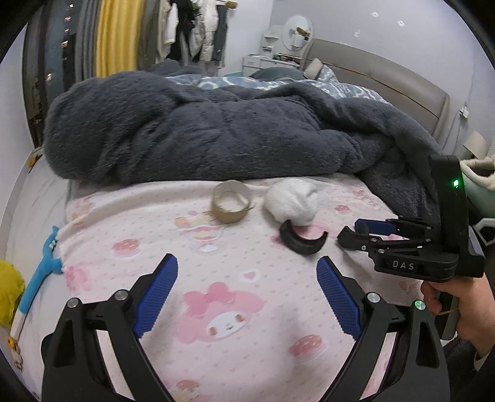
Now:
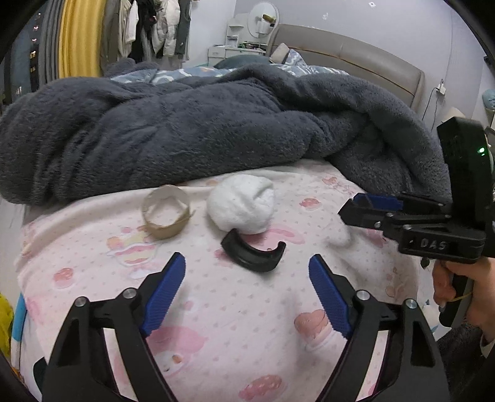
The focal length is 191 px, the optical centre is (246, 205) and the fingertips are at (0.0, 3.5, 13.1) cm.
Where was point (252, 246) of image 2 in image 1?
[300, 235]
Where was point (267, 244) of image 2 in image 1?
[311, 235]
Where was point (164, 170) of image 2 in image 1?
[228, 168]
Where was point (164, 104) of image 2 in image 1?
[224, 110]
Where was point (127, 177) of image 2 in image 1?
[194, 169]
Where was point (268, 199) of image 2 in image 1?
[314, 200]
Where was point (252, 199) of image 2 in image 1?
[305, 198]
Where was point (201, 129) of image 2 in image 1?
[261, 138]
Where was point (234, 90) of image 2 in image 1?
[284, 106]
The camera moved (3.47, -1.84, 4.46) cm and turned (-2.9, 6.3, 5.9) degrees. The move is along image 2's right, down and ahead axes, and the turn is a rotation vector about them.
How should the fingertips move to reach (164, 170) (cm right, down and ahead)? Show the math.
Same point in image 1: (228, 168)
Lens distortion: too large to triangulate
Depth by eye ≈ 19.3 cm
Right of the camera ≈ -9.0 cm
Down from the camera ≈ -3.8 cm
Offset = (right, down, depth) - fingertips = (-9.0, -3.8, 19.3) - (0.0, 3.5, 13.1) = (-9.0, -7.3, 6.2) cm
Would closing now pinch that exact spot? no
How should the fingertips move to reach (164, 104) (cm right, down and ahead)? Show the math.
Same point in image 1: (224, 110)
Lens distortion: too large to triangulate
Depth by eye ≈ 22.3 cm
Right of the camera ≈ -11.6 cm
Down from the camera ≈ -14.2 cm
Offset = (right, down, depth) - fingertips = (-11.6, -14.2, 22.3) - (0.0, 3.5, 13.1) = (-11.6, -17.7, 9.2) cm
Would closing now pinch that exact spot? no
